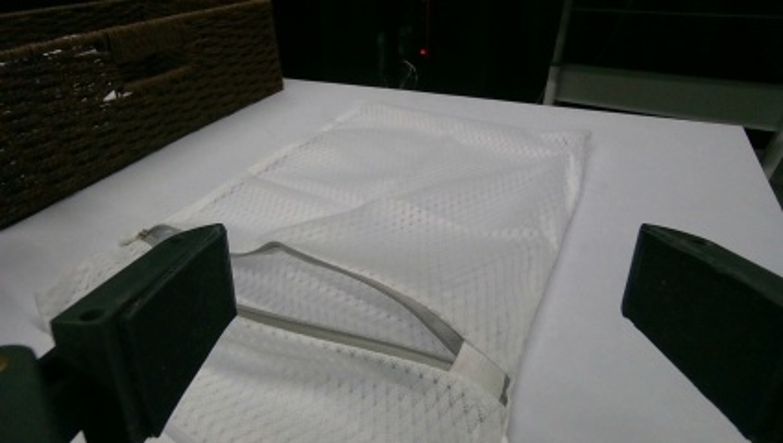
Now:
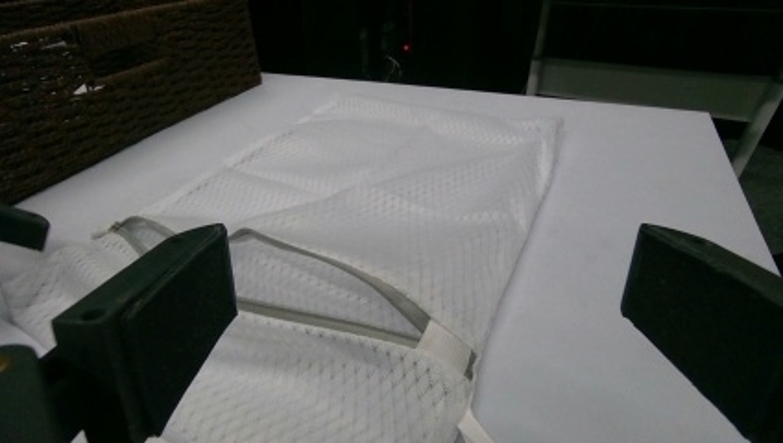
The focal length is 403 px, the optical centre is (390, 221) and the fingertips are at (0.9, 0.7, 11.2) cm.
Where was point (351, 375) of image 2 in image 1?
[383, 396]
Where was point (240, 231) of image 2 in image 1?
[269, 244]
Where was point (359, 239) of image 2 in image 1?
[387, 253]
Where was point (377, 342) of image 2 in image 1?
[410, 363]
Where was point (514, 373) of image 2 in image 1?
[549, 400]
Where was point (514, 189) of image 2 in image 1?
[544, 205]
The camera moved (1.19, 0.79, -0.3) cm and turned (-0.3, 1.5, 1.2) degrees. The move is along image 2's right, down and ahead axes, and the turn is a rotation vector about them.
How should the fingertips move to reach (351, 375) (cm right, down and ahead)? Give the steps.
Same point in image 1: (383, 396)
Lens distortion: small
Corrected for the turn = (383, 396) rotated by (0.3, -1.5, -1.2) degrees = (376, 394)
Shift in x = 376 - 351 = 25 px
Pixels from centre = 376 - 390 = -14 px
Depth = (focal length * move right - pixels from centre * move ahead) / shift = (403 * 1.19 - (-14) * (-0.3)) / 25 = (479.57 - 4.2) / 25 = 475.37 / 25 = 19.0 cm
Right of the camera = (x - centre x) * depth / focal length = (351 - 390) * 19.0 / 403 = -1.8 cm
Down from the camera = (y - centre y) * depth / focal length = (375 - 221) * 19.0 / 403 = 7.3 cm
From the fingertips = (right, down, depth) - fingertips = (-1.8, 7.3, 19.0) - (0.9, 0.7, 11.2) = (-2.7, 6.6, 7.8) cm
Between the fingers? no
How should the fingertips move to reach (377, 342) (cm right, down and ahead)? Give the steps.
Same point in image 1: (410, 363)
Lens distortion: small
Corrected for the turn = (410, 363) rotated by (0.3, -1.5, -1.2) degrees = (402, 360)
Shift in x = 402 - 377 = 25 px
Pixels from centre = 402 - 390 = 12 px
Depth = (focal length * move right - pixels from centre * move ahead) / shift = (403 * 1.19 - 12 * (-0.3)) / 25 = (479.57 - (-3.6)) / 25 = 483.17 / 25 = 19.3 cm
Right of the camera = (x - centre x) * depth / focal length = (377 - 390) * 19.3 / 403 = -0.6 cm
Down from the camera = (y - centre y) * depth / focal length = (342 - 221) * 19.3 / 403 = 5.8 cm
From the fingertips = (right, down, depth) - fingertips = (-0.6, 5.8, 19.3) - (0.9, 0.7, 11.2) = (-1.5, 5.1, 8.1) cm
Between the fingers? no
